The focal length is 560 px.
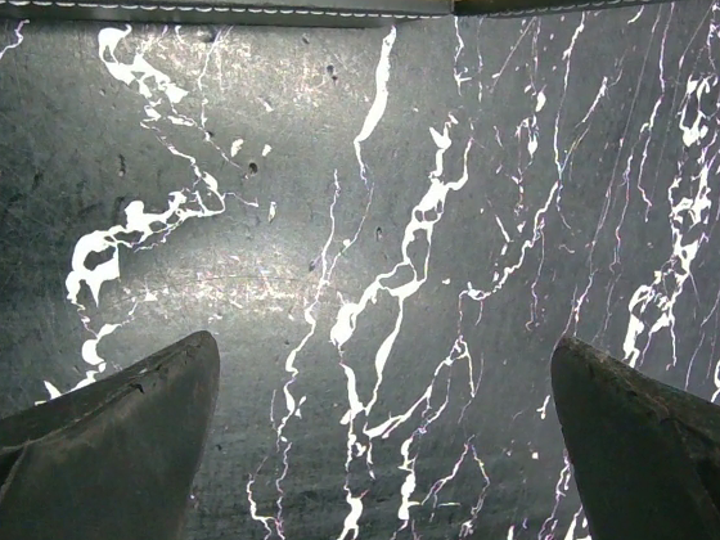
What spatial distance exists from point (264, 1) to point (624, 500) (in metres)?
0.153

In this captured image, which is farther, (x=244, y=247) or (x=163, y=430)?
(x=244, y=247)

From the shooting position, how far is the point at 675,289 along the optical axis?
1.225ft

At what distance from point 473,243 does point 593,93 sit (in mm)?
105

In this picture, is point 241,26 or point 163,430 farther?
point 241,26

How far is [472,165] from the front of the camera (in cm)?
26.5

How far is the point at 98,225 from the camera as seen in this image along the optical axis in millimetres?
198

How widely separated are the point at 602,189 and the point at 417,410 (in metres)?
0.164

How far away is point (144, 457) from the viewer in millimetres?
105

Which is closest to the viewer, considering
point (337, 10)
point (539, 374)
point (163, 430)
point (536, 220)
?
point (163, 430)

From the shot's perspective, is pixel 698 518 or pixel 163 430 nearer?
pixel 698 518

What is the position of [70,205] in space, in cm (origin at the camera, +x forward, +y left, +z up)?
(19.3, 9.7, 2.2)

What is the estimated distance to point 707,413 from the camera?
0.086 meters

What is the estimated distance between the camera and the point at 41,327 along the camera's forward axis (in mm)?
199

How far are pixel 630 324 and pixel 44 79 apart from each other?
34.7cm

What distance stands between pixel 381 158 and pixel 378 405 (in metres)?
0.122

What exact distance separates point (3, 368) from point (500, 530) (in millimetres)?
300

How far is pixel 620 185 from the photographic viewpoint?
31.9cm

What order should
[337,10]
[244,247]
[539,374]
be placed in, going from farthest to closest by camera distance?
[539,374] > [244,247] > [337,10]

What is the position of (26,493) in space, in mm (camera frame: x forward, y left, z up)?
(72, 43, -29)

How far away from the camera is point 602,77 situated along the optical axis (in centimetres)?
28.9

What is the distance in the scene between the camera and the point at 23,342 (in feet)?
0.648

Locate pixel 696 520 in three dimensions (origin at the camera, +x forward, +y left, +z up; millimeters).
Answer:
(75, -48, -36)
